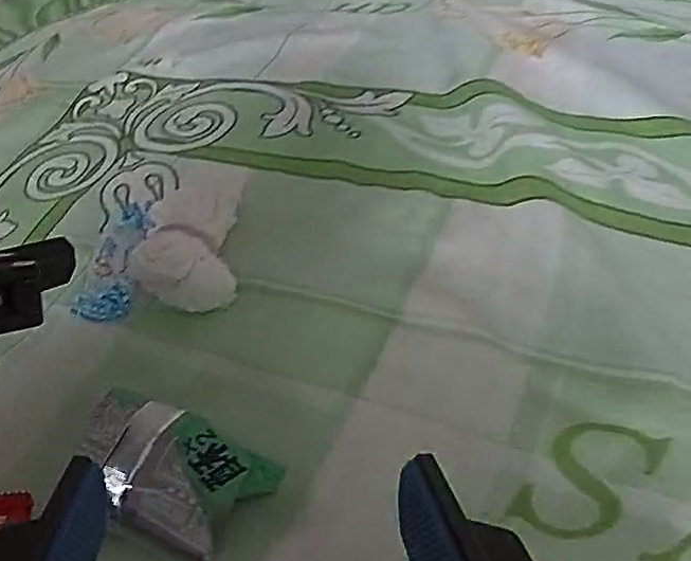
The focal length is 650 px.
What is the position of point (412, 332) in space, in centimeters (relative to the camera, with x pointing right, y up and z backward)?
(2.8, -2.2, -27.3)

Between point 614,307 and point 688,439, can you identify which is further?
point 614,307

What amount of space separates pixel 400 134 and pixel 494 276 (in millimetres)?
126

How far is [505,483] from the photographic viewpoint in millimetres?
218

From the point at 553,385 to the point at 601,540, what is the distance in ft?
0.21

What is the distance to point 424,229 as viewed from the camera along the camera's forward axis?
0.32m

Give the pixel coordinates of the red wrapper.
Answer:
(3,510)

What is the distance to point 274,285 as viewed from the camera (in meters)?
0.31

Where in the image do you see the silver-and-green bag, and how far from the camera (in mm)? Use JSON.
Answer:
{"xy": [183, 473], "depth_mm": 203}

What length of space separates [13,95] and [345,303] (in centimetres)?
41.4

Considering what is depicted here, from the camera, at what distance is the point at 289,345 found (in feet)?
0.92

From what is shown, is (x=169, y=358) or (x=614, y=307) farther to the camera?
(x=169, y=358)

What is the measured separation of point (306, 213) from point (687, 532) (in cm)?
23.8

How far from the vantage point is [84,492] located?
0.335 ft

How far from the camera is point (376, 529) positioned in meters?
0.21

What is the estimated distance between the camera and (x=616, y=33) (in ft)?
1.36

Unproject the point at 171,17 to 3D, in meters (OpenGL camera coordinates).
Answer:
(-0.160, 0.254, -0.572)

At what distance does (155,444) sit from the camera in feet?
0.68

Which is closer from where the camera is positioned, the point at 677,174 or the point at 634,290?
the point at 634,290
